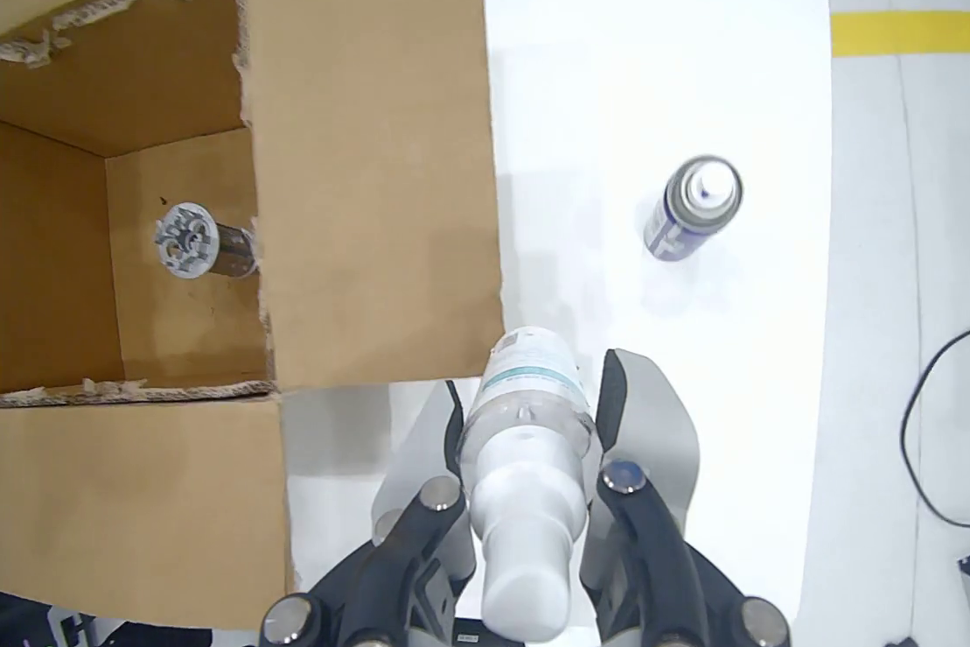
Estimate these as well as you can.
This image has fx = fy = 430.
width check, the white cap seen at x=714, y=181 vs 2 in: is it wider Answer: No.
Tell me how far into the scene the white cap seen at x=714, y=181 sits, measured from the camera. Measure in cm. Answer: 23.6 cm.
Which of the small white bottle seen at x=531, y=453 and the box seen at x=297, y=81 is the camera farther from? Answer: The box.
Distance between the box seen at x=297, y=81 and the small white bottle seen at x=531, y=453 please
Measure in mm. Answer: 233 mm.
